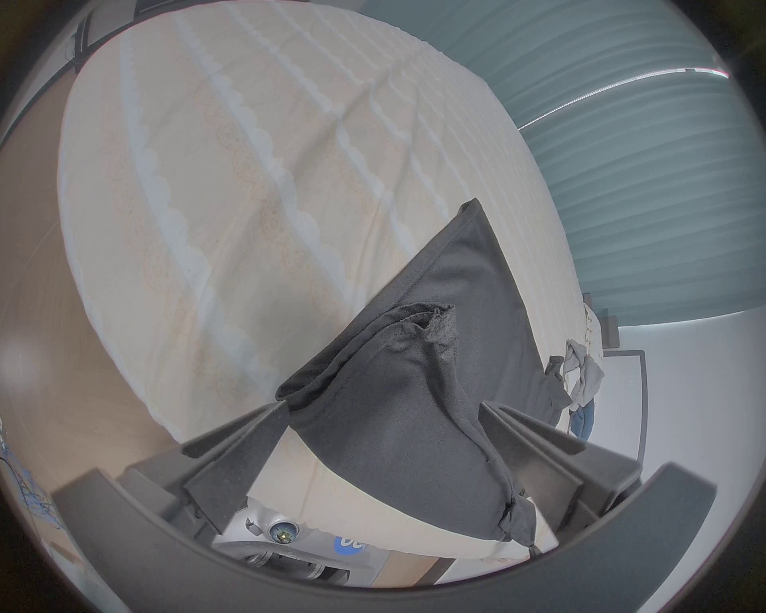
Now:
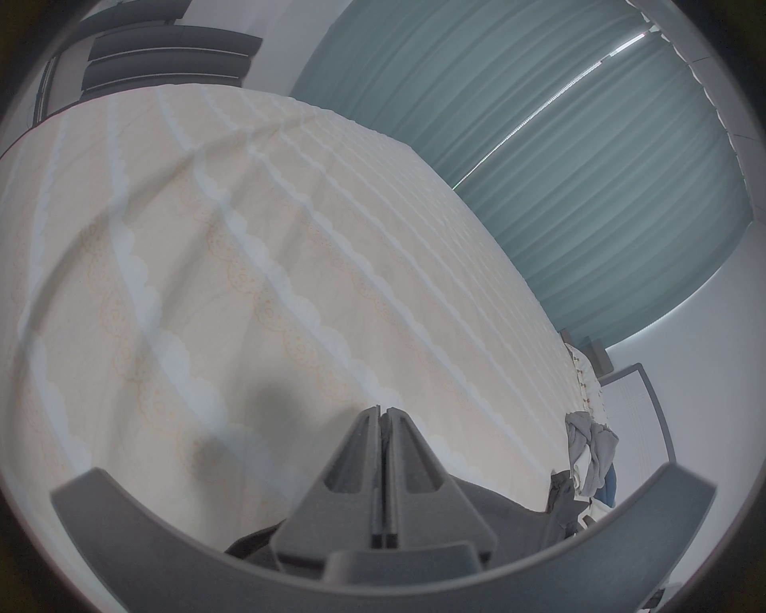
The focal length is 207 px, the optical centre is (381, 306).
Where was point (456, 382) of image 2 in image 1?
[508, 238]
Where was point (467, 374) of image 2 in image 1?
[513, 240]
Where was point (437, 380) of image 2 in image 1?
[500, 229]
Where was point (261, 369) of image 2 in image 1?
[444, 180]
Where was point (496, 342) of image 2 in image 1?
[531, 241]
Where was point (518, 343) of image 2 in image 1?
[544, 256]
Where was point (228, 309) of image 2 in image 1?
[430, 153]
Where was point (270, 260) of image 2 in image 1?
[438, 141]
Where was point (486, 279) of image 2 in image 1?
[532, 205]
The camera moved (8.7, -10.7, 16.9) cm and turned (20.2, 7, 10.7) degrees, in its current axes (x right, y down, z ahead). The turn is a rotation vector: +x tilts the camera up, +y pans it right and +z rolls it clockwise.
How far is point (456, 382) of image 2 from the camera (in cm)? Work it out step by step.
In image 1: (508, 238)
Lens distortion: too large to triangulate
Estimated depth ≈ 18.8 cm
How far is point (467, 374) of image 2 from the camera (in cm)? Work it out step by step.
In image 1: (513, 240)
Lens distortion: too large to triangulate
Estimated depth ≈ 20.5 cm
